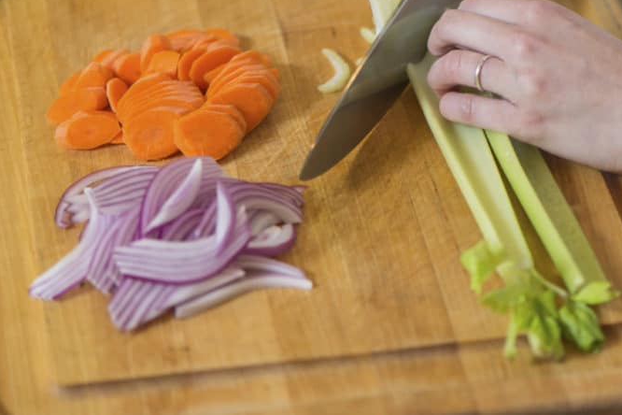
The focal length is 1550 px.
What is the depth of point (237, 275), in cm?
91.9
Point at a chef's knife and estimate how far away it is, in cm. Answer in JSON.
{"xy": [390, 56], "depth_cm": 101.4}
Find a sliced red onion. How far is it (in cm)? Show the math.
Position in the image: (176, 241)
Endpoints: (33, 283), (293, 227)
Apparent span = √((293 - 33)² + (283 - 227)²) = 266 px
Actual span ≈ 16.0 cm
Depth = focal length × actual span / apparent span = 1550 × 16.0 / 266 = 93.2 cm
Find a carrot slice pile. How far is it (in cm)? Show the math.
Position in the image: (168, 96)
Endpoints: (47, 113), (278, 79)
Apparent span = √((278 - 47)² + (113 - 79)²) = 233 px
Actual span ≈ 15.4 cm
Depth = focal length × actual span / apparent span = 1550 × 15.4 / 233 = 102.4 cm
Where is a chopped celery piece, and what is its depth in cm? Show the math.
Position in the image: (552, 218)
Endpoints: (498, 132), (600, 302)
Apparent span = √((600 - 498)² + (302 - 132)²) = 198 px
Actual span ≈ 12.3 cm
Depth = focal length × actual span / apparent span = 1550 × 12.3 / 198 = 96.3 cm
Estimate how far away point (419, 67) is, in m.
1.041
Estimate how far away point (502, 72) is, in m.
0.971
